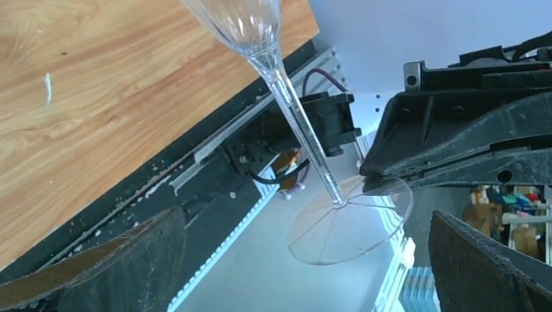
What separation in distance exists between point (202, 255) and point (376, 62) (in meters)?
0.54

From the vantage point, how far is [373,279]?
903 mm

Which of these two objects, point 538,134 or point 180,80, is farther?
point 180,80

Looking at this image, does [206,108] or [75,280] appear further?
[206,108]

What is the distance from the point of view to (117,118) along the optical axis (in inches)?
18.47

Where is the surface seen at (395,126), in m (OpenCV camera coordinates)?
(0.069, -0.017, 0.242)

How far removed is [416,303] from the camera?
2.03m

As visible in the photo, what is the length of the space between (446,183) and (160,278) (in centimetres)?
14.6

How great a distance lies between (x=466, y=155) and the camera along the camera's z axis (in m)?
0.21

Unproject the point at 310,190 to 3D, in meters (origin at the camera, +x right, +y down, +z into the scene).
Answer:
(0.063, 0.061, 0.747)

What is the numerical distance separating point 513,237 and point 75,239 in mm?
5168

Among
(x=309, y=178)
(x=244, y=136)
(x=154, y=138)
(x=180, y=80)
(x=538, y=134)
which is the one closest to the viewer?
(x=538, y=134)

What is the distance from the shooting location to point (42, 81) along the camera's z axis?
41.2cm

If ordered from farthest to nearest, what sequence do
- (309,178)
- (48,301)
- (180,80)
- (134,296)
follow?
(309,178) → (180,80) → (134,296) → (48,301)

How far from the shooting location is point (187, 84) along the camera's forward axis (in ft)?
1.82

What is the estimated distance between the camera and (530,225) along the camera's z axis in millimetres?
4617

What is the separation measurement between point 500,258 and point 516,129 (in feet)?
0.45

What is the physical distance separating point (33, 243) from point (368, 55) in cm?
67.8

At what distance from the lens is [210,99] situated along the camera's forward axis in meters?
0.58

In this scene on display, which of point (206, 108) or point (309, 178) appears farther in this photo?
point (309, 178)

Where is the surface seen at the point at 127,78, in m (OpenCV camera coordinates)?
(-0.162, -0.086, 0.485)

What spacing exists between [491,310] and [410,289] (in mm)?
2158

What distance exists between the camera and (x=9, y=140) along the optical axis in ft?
1.26
